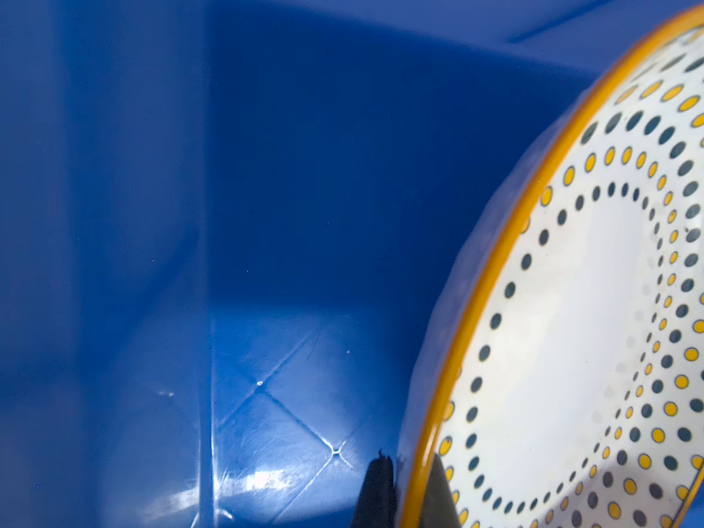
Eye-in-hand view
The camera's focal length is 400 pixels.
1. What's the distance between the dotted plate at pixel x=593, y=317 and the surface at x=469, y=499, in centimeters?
8.1 centimeters.
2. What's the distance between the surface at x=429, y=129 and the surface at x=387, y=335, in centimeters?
6.8 centimeters.
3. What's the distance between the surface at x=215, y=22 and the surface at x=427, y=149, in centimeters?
7.0 centimeters.
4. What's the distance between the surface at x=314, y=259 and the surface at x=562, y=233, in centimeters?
8.3 centimeters.
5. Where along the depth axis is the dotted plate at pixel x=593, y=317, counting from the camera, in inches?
6.0 inches.
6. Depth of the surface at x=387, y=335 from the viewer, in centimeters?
14.2 centimeters.
